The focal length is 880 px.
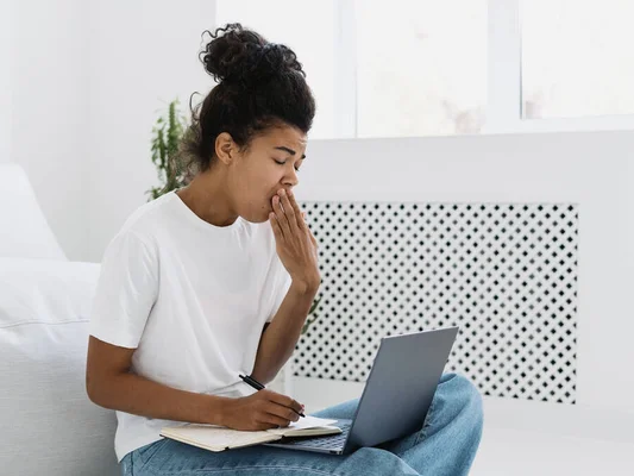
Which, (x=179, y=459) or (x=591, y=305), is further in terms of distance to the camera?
(x=591, y=305)

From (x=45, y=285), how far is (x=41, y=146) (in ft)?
5.47

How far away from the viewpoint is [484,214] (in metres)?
2.76

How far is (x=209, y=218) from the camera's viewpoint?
1481 mm

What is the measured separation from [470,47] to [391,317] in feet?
3.34

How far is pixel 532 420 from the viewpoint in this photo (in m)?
2.74

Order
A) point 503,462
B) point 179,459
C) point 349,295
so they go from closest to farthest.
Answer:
point 179,459 < point 503,462 < point 349,295

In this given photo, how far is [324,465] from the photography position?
120 cm

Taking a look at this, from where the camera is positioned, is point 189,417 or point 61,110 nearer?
point 189,417

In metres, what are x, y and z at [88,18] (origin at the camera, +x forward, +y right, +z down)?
(3.25, -0.85, -0.81)

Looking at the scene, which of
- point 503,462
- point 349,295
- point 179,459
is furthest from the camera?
point 349,295

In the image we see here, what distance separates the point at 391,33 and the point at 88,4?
113 cm

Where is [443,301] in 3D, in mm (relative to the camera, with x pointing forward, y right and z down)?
(2818, 403, 204)

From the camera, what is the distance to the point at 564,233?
105 inches

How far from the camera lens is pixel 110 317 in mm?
1284

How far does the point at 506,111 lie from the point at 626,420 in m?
1.12

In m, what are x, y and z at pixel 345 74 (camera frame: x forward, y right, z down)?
(3.36, 0.11, -0.62)

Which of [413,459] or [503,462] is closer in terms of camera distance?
[413,459]

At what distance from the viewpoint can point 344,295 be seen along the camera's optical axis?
297 centimetres

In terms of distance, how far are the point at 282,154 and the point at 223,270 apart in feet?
0.72

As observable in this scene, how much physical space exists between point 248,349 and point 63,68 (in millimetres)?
1956

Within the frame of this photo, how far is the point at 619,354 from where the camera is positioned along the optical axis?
8.54ft

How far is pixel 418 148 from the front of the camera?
2.82m
